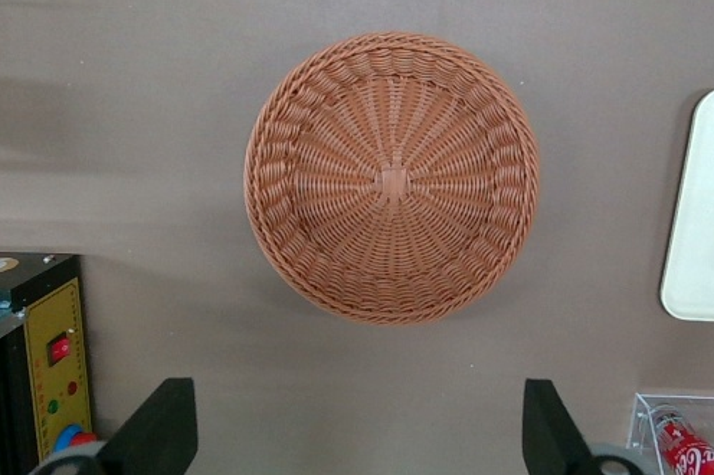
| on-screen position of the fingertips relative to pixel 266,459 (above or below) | above |
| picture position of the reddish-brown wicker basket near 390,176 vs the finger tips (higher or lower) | higher |
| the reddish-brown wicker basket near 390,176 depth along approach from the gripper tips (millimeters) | 441 |
